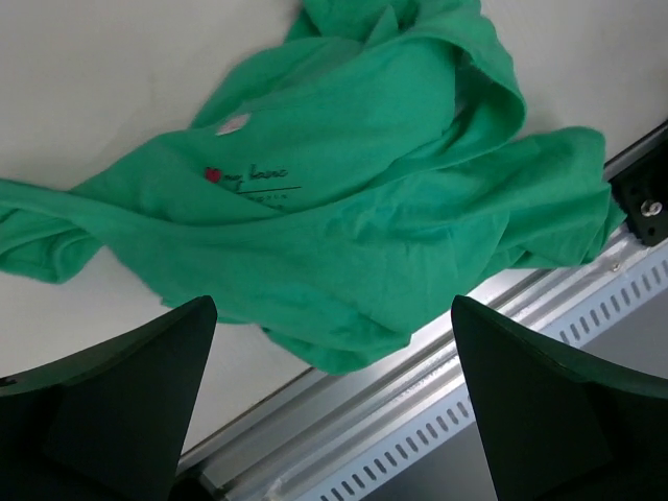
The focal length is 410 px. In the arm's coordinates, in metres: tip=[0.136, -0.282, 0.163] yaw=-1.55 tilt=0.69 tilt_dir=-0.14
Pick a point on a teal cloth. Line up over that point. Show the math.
Teal cloth: at (349, 185)
Going straight down, the gripper lands at: (315, 255)
Error right in the image: about 0.020 m
Error up in the image: about 0.040 m
Image right, in the arm's axes = (cos(yaw), sin(yaw)) = (cos(-1.55), sin(-1.55)) = (0.021, -1.000)
Image up, in the arm's axes = (-sin(yaw), cos(yaw)) = (1.000, 0.021)
Move = error right * image right + error up * image up = 0.020 * (0.021, -1.000) + 0.040 * (1.000, 0.021) = (0.040, -0.019) m
Goal = tip + move = (0.136, -0.282) + (0.040, -0.019) = (0.176, -0.301) m
Length of the move = sqrt(0.040^2 + (-0.019)^2) = 0.044 m
Lined up to begin with (within 0.02 m)? 0.044 >= 0.02, so no
